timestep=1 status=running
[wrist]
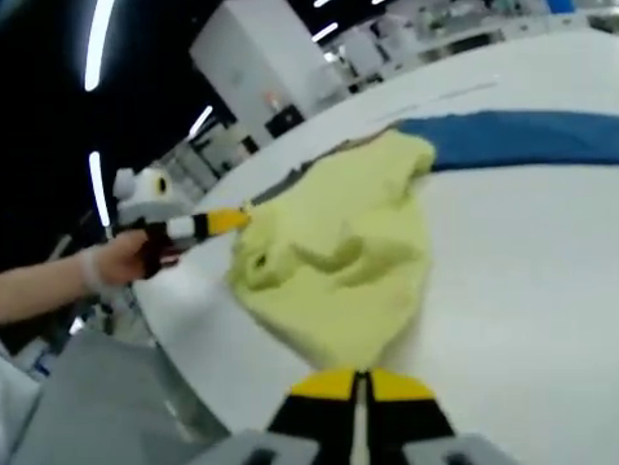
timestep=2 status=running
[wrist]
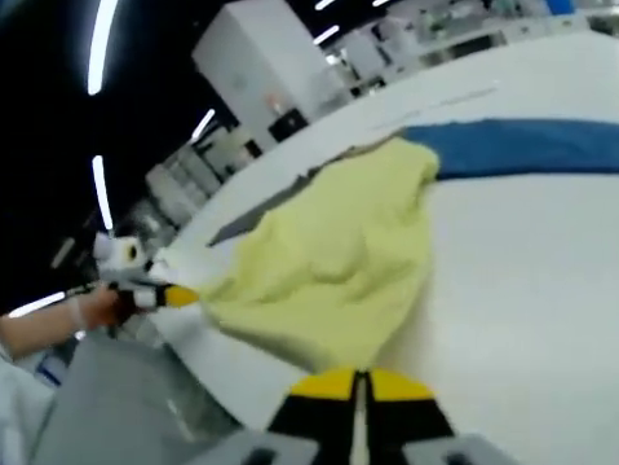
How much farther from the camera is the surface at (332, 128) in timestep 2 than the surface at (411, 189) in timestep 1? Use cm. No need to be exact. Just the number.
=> 64
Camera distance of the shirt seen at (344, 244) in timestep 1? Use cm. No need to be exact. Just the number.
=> 22
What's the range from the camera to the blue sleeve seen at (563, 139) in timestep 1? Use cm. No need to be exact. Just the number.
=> 15
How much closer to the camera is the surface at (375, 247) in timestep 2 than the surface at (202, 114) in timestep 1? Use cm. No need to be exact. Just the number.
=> 505
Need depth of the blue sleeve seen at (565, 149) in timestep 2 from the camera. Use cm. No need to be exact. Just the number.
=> 16
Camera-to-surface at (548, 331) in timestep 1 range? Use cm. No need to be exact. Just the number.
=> 8
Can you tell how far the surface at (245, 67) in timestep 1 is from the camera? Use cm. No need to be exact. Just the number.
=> 268
